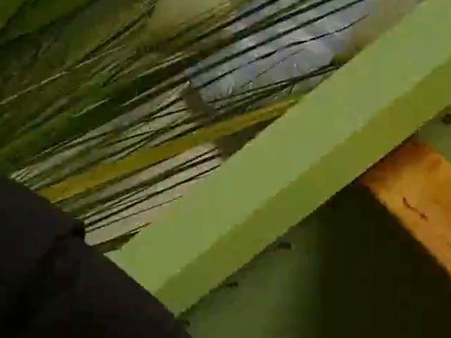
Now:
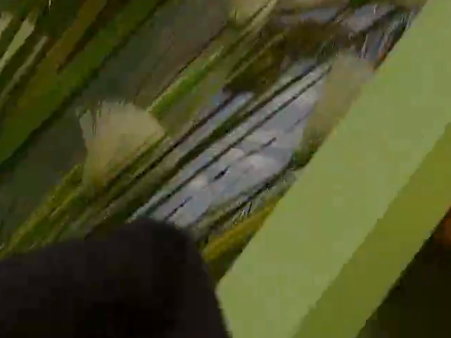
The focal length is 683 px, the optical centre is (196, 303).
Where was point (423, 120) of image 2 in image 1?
[373, 100]
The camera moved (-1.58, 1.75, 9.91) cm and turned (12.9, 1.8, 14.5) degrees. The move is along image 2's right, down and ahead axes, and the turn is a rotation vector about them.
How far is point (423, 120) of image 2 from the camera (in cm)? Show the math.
Match in image 1: (373, 100)
Lens distortion: too large to triangulate
Depth ≈ 18.9 cm
